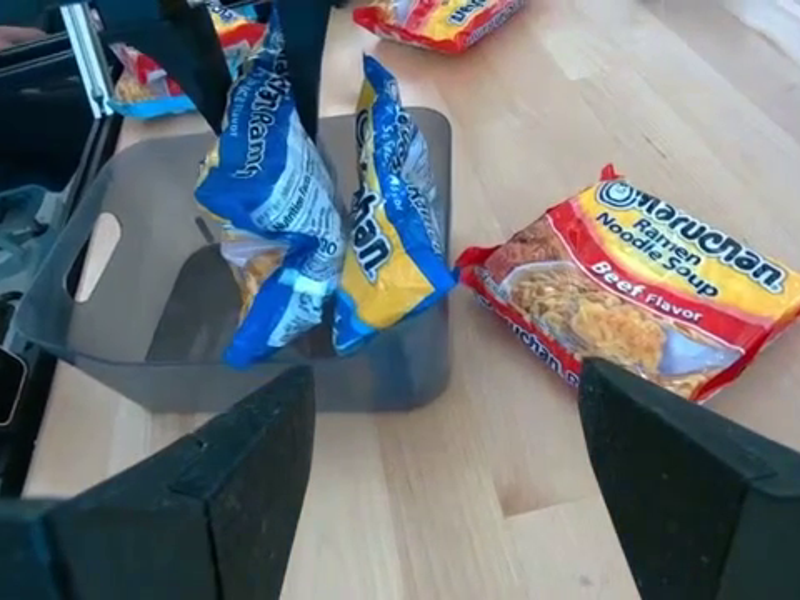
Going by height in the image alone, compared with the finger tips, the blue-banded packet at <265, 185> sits higher.
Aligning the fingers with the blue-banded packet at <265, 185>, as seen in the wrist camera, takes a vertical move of 2.7 cm up.
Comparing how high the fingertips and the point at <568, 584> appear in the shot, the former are higher.
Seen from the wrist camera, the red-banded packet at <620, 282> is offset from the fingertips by 9.6 cm to the right.
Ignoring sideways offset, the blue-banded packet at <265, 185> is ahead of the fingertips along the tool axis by 9.2 cm.
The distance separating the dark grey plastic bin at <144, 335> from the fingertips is 26.6 cm.
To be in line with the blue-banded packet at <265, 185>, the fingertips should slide 5.4 cm to the left.
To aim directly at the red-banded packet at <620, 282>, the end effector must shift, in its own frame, down.
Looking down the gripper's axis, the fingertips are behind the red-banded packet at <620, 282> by 14.3 cm.
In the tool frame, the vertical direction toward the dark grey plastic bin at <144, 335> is down.
